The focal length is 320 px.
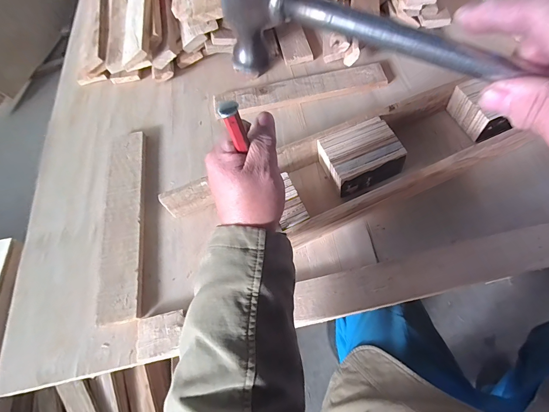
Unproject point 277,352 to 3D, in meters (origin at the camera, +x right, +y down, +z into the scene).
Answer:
(0.004, 0.129, 0.282)

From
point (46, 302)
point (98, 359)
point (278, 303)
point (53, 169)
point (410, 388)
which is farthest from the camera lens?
point (53, 169)

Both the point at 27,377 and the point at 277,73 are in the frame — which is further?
the point at 277,73

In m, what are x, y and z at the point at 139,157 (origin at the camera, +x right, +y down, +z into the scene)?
(-0.250, -0.092, 0.636)

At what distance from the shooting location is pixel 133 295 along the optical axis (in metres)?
0.50

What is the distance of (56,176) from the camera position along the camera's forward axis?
0.66 m

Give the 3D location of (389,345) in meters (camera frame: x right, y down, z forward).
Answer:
(0.185, 0.223, 0.488)

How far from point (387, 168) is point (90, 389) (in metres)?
0.94

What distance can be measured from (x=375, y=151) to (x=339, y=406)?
1.299 ft

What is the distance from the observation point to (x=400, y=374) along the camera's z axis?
1.480ft

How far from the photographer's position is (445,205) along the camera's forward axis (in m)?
0.53

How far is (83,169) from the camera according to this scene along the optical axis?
0.65 metres

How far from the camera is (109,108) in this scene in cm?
72.6

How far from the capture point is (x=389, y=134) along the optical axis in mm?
506

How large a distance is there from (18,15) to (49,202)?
6.879 ft

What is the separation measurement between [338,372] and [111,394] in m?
0.70

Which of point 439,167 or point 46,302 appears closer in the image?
point 439,167

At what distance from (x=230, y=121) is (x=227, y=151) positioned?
3.8cm

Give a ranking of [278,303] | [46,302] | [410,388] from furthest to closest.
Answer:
[46,302], [410,388], [278,303]

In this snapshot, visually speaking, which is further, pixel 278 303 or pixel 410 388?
pixel 410 388

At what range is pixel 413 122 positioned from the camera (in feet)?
1.87

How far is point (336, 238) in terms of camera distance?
0.50 m

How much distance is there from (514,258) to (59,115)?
0.92 metres
